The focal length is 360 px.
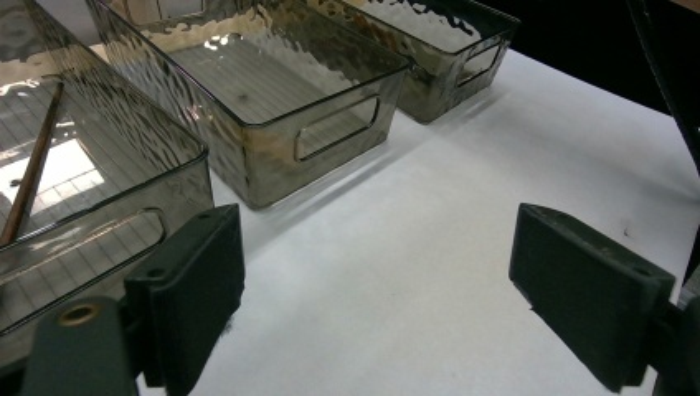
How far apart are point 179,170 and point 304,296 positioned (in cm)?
10.2

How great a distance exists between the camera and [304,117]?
227 millimetres

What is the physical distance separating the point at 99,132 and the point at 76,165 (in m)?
0.039

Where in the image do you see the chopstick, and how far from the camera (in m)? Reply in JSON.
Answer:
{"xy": [30, 169], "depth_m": 0.249}

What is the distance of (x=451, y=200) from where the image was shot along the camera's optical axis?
0.293 meters

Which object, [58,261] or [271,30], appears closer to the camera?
[58,261]

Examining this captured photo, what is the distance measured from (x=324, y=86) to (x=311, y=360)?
266mm

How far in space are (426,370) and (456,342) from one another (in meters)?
0.027

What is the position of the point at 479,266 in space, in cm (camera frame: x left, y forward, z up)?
(-9.3, 25.2, -4.9)

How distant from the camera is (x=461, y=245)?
26.3cm

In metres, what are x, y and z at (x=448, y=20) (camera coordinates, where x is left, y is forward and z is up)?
(-0.122, 0.435, 0.217)

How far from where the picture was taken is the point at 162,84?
27.2cm

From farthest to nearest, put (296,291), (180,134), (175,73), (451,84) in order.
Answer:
(451,84) > (175,73) > (296,291) > (180,134)

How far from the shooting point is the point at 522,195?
12.19 inches

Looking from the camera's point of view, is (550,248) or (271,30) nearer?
(550,248)

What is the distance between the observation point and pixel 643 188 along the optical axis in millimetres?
340

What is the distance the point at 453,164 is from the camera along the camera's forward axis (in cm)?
32.6

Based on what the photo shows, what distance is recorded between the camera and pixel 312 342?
0.200 meters
